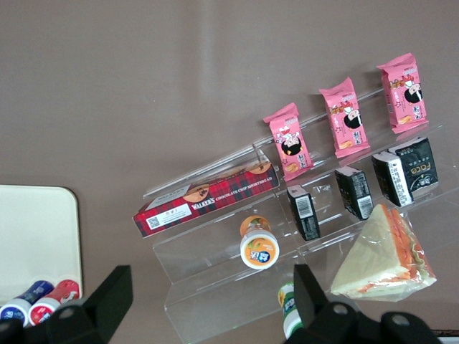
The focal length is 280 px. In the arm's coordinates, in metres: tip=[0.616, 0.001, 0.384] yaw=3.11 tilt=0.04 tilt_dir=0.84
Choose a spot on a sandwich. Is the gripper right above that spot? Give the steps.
Sandwich: at (384, 268)
Where the gripper would land: (232, 177)
Offset right in the picture ≈ 0.180 m
Offset up in the picture ≈ -0.088 m
Picture right, in the arm's axes = (cos(yaw), sin(yaw)) = (cos(3.11), sin(3.11)) = (-1.000, 0.032)
Picture up, in the arm's axes = (-sin(yaw), cos(yaw)) = (-0.032, -1.000)
Move = offset right · picture right + offset up · picture up = 0.180 · (-1.000, 0.032) + (-0.088) · (-0.032, -1.000) = (-0.177, 0.094) m
Goal = tip + move = (0.616, 0.001) + (-0.177, 0.094) = (0.439, 0.095) m
Distance to move = √((-0.177)² + 0.094²) = 0.200 m
Lined up (within 0.02 m)? 0.200 ≥ 0.02, so no
